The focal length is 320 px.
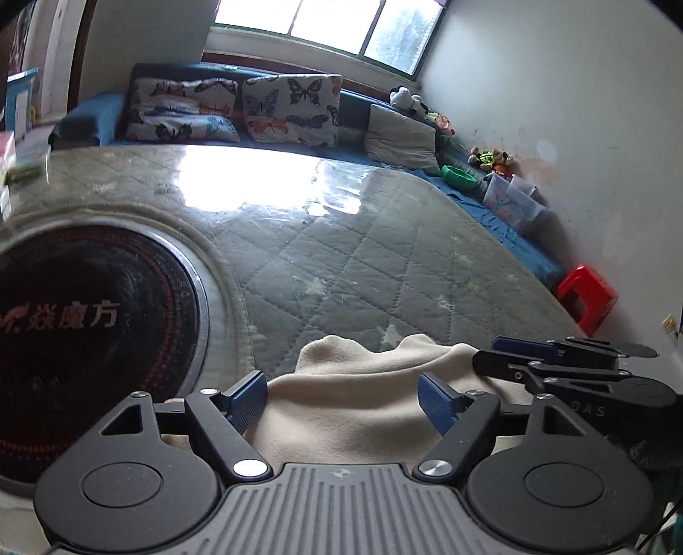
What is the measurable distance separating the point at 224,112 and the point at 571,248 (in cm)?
219.8

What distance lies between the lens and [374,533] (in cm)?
4.5

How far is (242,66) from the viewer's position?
5.323 ft

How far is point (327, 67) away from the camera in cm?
210.8

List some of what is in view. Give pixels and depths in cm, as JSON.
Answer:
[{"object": "round black induction cooktop", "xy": [77, 333], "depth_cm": 14.4}, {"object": "quilt-covered table", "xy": [342, 256], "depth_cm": 29.1}, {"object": "red stool", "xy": [587, 299], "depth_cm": 128.6}, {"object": "folded cream garment", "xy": [363, 397], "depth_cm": 15.0}]

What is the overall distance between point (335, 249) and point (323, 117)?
171.7 cm

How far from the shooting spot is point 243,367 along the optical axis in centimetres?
17.0

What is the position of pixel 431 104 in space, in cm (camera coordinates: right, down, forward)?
(81.2, -181.1, 245.5)

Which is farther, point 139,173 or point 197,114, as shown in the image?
point 197,114

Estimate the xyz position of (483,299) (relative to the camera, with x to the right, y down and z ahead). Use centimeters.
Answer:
(15.3, -0.1, 32.5)

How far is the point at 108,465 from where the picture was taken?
50mm

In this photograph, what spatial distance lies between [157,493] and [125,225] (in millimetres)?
260

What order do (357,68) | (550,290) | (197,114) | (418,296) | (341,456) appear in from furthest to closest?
(357,68)
(550,290)
(197,114)
(418,296)
(341,456)

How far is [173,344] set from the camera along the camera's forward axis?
0.556 feet

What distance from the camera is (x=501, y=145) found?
1.95 metres

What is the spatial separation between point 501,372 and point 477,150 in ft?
7.80

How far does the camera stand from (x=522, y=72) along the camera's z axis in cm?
161.7

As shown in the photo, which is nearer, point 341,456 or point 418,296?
point 341,456
